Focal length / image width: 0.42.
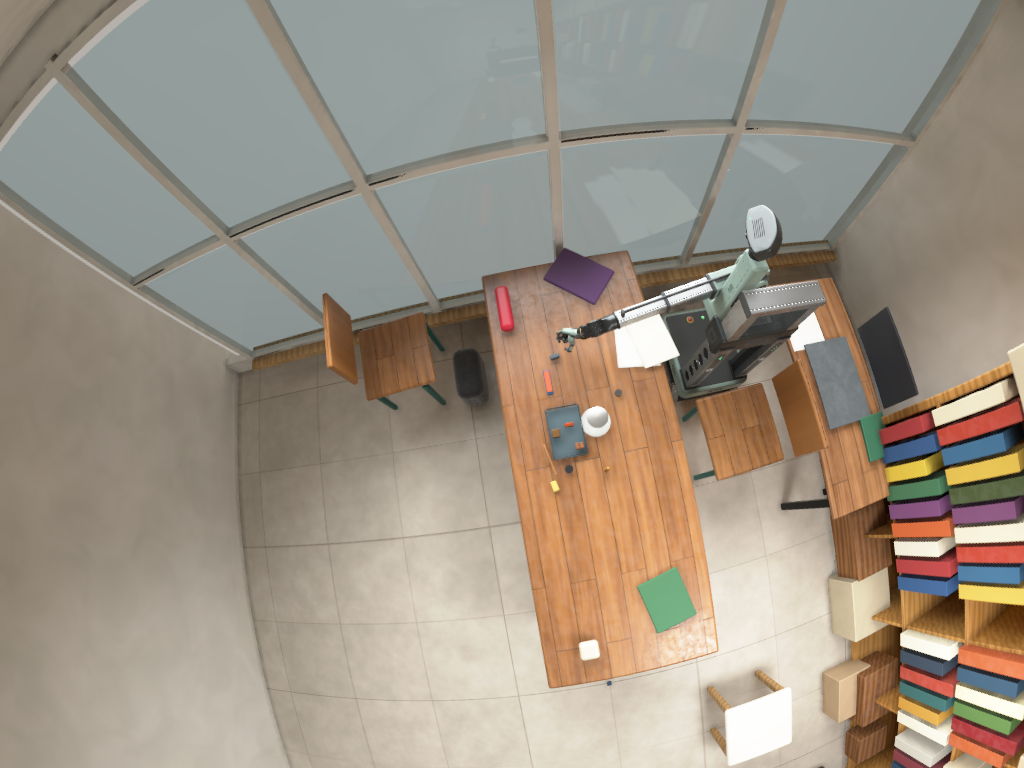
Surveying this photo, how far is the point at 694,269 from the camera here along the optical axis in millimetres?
2792

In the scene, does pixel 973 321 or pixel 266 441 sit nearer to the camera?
pixel 973 321

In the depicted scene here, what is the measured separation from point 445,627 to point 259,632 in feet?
5.237

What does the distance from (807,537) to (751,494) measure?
1.874 ft

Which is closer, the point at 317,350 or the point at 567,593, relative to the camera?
the point at 567,593

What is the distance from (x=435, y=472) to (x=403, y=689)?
5.253 ft

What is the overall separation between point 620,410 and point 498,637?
169.1 cm

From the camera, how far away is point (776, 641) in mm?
2209

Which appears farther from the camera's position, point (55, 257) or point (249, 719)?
point (249, 719)

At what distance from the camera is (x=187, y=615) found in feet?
6.608

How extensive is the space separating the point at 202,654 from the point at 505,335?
2.959 meters

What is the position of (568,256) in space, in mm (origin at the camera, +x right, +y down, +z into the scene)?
(313, -706, 2310)

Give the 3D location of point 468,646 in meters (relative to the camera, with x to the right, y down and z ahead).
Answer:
(-0.286, 1.729, 2.476)

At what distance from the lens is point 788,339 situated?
6.821 feet

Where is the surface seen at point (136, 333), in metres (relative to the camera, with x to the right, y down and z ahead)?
(-2.516, -0.338, 2.112)

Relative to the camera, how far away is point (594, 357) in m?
2.150

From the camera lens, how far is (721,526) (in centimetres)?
251.1

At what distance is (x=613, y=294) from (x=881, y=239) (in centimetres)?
218.9

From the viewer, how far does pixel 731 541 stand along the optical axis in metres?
2.472

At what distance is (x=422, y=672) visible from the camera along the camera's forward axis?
2445 millimetres

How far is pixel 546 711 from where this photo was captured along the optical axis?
2283 millimetres
